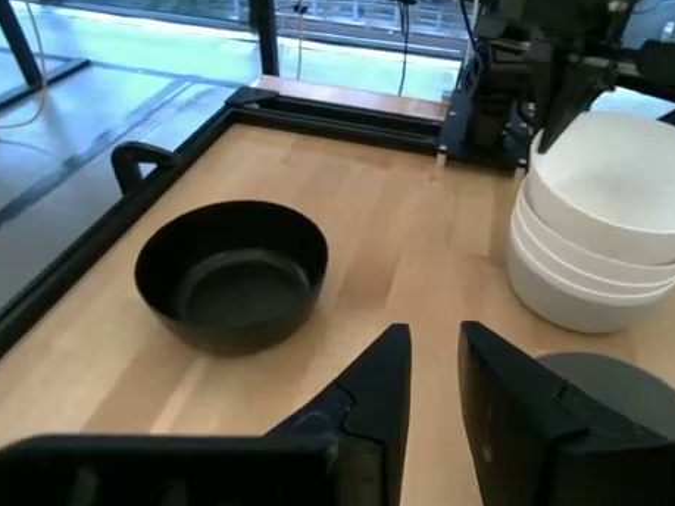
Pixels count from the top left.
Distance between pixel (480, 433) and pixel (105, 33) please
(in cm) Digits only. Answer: 403.0
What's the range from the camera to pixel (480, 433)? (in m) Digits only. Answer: 0.081
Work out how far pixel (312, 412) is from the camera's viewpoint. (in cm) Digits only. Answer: 6.5
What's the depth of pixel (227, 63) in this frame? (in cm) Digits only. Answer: 313.7
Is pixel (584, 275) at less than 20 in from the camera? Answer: yes
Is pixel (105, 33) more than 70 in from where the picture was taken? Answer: yes
